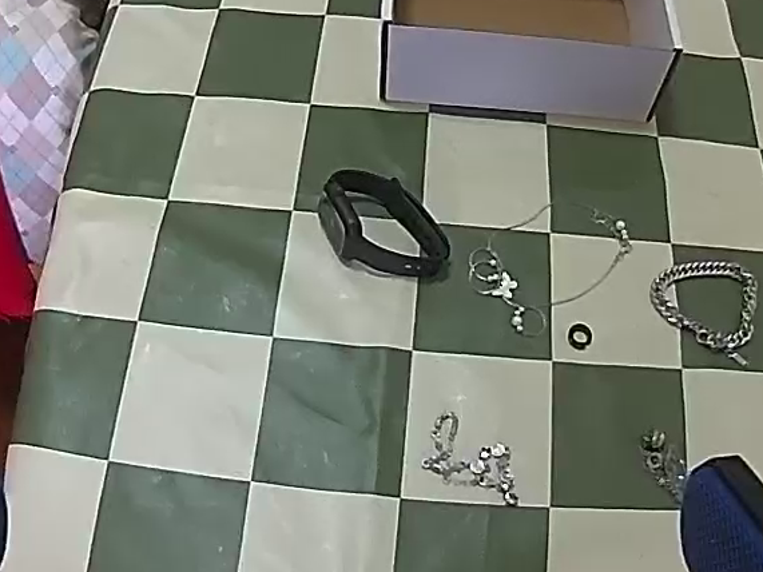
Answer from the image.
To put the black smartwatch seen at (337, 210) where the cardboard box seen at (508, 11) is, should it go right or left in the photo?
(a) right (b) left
(a)

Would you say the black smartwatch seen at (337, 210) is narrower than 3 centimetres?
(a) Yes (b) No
(b)

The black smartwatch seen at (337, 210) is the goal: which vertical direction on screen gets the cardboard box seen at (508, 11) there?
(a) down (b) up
(a)

